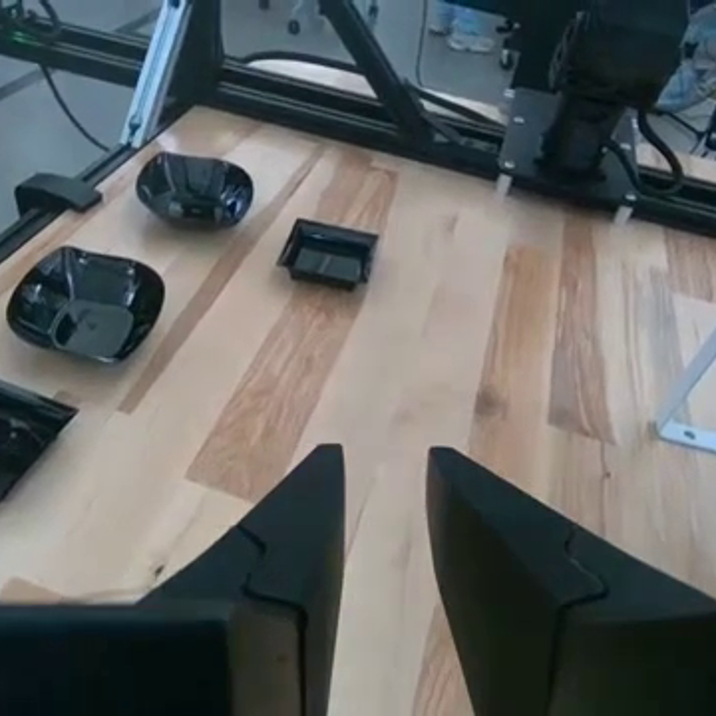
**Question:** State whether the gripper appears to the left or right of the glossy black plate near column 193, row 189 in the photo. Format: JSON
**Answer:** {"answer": "right"}

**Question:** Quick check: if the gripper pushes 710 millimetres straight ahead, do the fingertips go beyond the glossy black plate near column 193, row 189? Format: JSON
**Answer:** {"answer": true}

